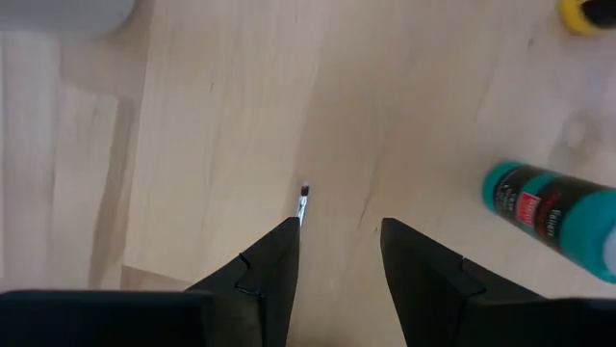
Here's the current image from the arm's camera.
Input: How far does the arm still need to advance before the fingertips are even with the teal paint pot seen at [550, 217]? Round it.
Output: Around 2 centimeters to go.
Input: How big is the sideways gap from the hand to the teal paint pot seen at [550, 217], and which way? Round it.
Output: Should be 9 centimeters to the right.
